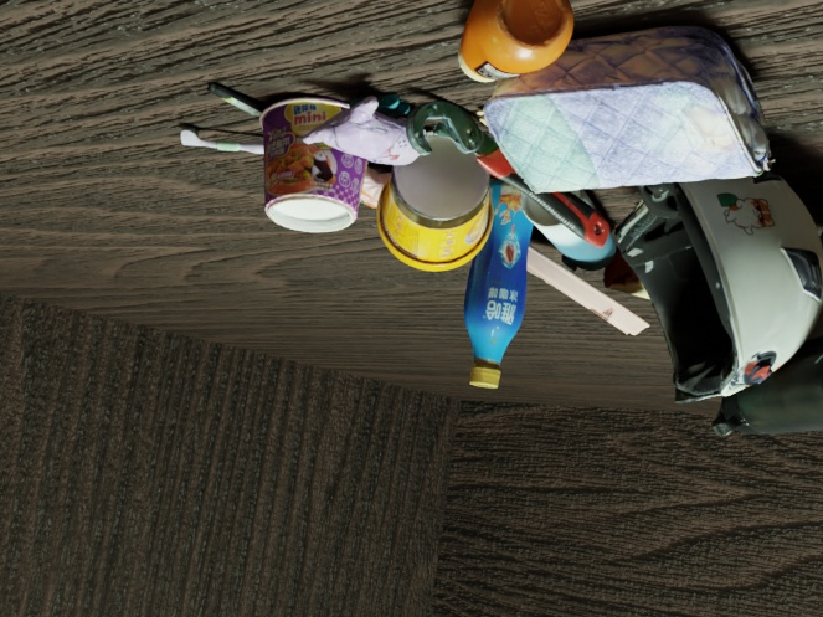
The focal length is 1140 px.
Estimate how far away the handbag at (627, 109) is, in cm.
85.5
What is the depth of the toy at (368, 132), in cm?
101.7
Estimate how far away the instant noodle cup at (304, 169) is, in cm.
106.5
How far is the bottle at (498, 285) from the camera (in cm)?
120.5
